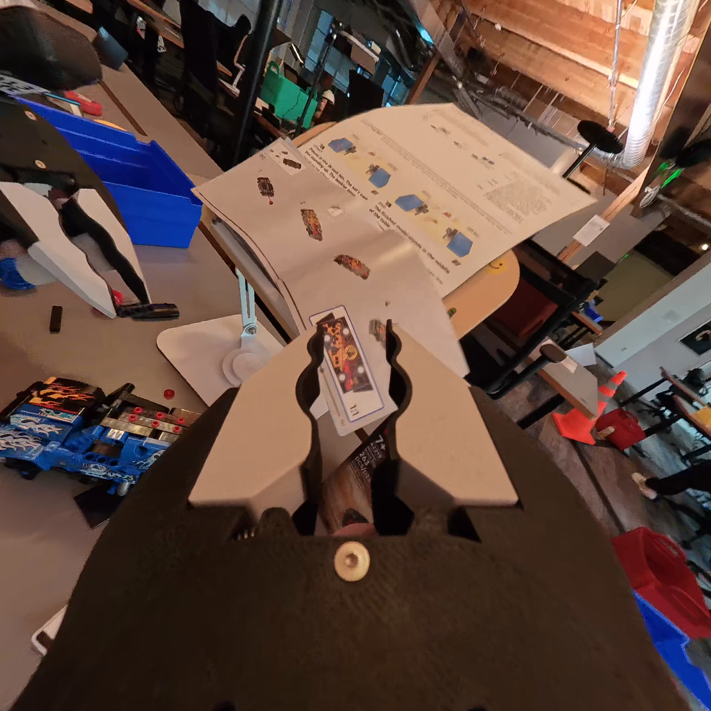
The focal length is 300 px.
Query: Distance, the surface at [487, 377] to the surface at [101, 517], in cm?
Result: Best guess: 134.0 cm.
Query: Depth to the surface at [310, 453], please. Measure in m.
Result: Looks like 0.072 m.
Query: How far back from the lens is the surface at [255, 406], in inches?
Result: 3.4 in.
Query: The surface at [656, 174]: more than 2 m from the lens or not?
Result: Yes
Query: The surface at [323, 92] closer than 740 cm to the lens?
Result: Yes
